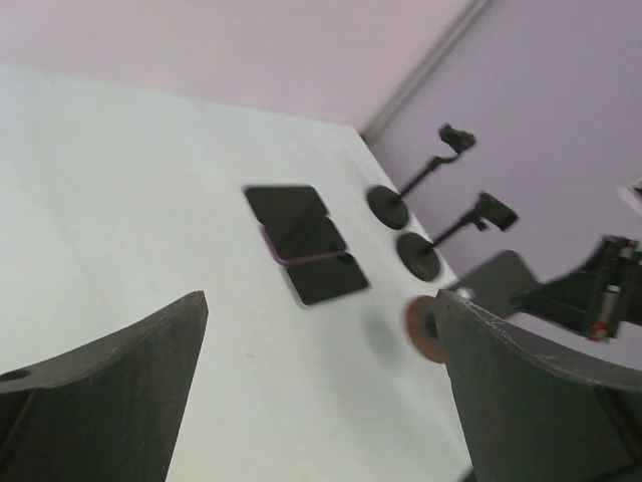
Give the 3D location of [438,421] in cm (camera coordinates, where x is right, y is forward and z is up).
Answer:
(16.3, 55.3, -25.1)

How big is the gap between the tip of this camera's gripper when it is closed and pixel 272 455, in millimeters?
324

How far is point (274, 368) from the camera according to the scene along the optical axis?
0.461 meters

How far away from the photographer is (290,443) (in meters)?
0.417

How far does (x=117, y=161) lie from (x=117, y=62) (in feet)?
0.523

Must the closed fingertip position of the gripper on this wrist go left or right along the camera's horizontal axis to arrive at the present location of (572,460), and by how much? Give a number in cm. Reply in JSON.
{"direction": "right", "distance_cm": 4.5}

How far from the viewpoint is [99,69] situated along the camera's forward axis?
1.818ft

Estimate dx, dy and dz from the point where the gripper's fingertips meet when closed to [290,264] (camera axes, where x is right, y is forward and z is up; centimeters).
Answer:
(-4.7, 41.8, -1.2)

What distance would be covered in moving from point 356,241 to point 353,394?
27.9cm

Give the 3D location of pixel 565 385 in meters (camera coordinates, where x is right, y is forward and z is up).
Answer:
(0.042, 0.068, -0.024)

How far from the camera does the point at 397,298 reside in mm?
666

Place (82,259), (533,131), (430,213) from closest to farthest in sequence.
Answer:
(82,259), (533,131), (430,213)

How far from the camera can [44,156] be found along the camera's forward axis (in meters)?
0.459

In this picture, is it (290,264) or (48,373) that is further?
(290,264)

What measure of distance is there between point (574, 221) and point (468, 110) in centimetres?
31.2

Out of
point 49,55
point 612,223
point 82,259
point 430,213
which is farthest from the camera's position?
point 430,213

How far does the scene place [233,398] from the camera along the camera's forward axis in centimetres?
41.2

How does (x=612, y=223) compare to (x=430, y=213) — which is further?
(x=430, y=213)

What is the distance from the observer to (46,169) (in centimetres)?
45.0

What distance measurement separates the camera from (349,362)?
0.528 meters

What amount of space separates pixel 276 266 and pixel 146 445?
461 millimetres

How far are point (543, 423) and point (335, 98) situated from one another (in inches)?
33.52

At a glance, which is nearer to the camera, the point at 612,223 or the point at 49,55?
the point at 49,55

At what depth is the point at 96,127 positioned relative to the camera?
0.528m

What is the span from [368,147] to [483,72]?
1.047 feet

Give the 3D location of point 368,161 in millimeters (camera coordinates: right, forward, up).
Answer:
(102, 907, 192)

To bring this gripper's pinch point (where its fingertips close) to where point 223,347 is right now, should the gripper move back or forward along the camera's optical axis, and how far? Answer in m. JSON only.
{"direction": "forward", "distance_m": 0.291}
